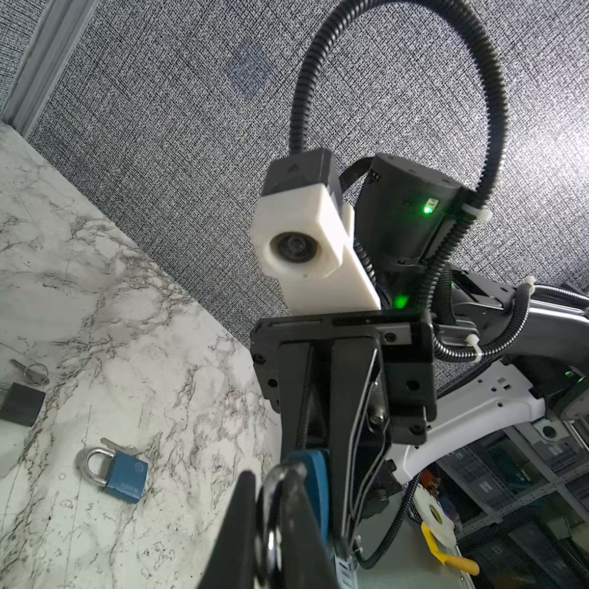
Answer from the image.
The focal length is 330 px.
Along the gripper's pointing direction, would the silver key located at 131,450 lie beyond a 10 cm advance? Reply YES or NO. -> YES
For alignment with the black padlock located at 20,408, what lateral step should the arm take? No need to be exact. Tell me briefly. -> Approximately 21 cm to the left.
Tell me the sideways offset of the silver key located at 131,450 relative to the end effector. No need to be exact. Tell me briefly. -> Best guess: 14 cm to the left.
does the gripper need to shift right to line up with the blue padlock located at 125,483
Reply YES or NO. -> NO
How far off is the blue padlock located at 125,483 from whoever took this picture? No need to be exact. Tell me briefly. -> The blue padlock located at 125,483 sits about 31 cm away.
